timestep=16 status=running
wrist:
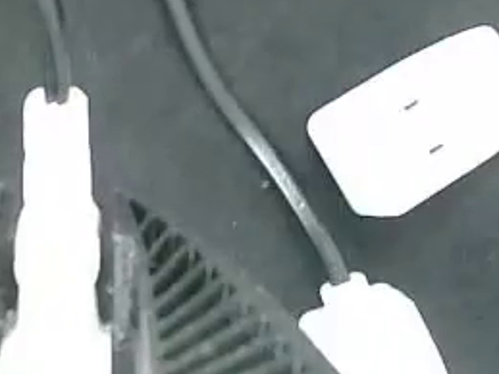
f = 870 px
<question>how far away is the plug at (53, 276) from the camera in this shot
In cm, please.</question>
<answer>11.8</answer>
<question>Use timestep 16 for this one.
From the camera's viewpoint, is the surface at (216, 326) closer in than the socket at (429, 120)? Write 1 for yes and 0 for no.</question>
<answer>1</answer>
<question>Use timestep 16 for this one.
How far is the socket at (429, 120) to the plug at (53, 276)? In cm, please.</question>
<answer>12.4</answer>
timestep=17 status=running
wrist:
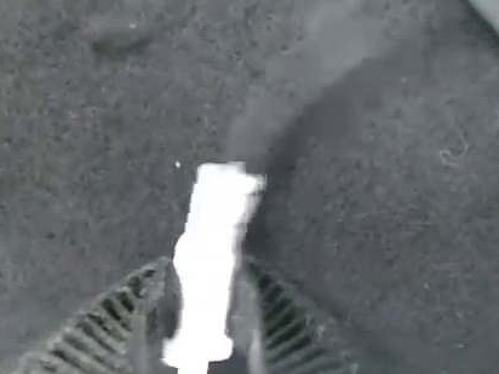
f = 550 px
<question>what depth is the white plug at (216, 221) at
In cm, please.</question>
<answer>11.3</answer>
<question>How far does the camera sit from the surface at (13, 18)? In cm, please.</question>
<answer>12.2</answer>
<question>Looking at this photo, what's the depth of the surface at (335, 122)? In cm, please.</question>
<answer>11.7</answer>
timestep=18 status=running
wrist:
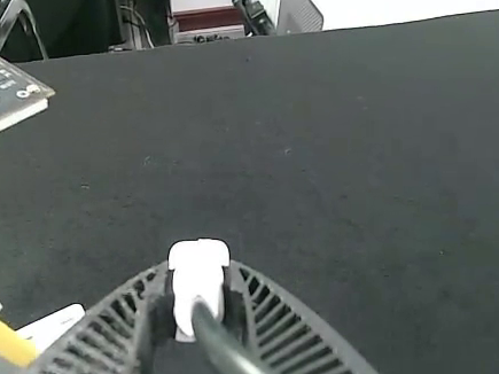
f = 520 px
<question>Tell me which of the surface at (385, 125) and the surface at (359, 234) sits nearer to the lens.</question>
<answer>surface at (359, 234)</answer>
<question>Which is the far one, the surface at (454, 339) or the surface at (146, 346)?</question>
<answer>surface at (454, 339)</answer>
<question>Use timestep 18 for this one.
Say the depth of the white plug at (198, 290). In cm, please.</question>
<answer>12.0</answer>
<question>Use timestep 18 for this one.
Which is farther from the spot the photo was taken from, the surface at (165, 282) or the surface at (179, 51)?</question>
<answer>surface at (179, 51)</answer>
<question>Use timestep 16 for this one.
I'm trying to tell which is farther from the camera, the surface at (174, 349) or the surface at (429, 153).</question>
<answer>surface at (429, 153)</answer>
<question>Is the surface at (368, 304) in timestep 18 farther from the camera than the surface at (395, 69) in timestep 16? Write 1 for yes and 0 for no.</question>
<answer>1</answer>
